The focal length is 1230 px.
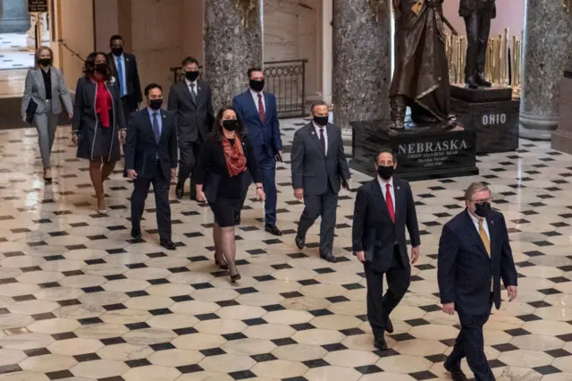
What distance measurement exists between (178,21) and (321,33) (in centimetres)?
219

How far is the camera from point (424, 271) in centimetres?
1092

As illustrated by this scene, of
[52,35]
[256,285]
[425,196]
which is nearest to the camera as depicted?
[256,285]

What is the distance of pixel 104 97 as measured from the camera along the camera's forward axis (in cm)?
1255

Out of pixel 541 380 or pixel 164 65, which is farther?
pixel 164 65

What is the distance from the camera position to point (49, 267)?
1104 cm

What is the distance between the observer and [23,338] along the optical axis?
9273mm

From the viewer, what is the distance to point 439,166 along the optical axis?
14.6 m

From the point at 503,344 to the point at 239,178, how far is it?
8.69 feet

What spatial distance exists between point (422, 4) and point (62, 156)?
505 cm

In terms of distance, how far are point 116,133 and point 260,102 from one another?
1689 mm

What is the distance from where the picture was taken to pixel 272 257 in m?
11.4

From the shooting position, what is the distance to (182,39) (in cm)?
1853

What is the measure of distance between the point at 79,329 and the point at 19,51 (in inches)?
719

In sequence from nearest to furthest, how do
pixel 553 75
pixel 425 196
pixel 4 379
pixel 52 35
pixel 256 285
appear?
pixel 4 379 → pixel 256 285 → pixel 425 196 → pixel 553 75 → pixel 52 35

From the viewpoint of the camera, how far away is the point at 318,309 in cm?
994

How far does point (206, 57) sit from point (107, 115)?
2.38 m

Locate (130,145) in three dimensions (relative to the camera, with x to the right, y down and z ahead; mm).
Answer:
(-1436, -418, 11406)

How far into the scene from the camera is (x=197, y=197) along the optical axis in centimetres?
1022

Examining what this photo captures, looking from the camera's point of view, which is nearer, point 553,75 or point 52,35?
point 553,75

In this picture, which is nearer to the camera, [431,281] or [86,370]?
[86,370]

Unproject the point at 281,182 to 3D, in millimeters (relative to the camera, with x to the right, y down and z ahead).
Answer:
(-57, -88, 14336)

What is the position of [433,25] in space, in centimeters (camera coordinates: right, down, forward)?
(168, -188, 1404)
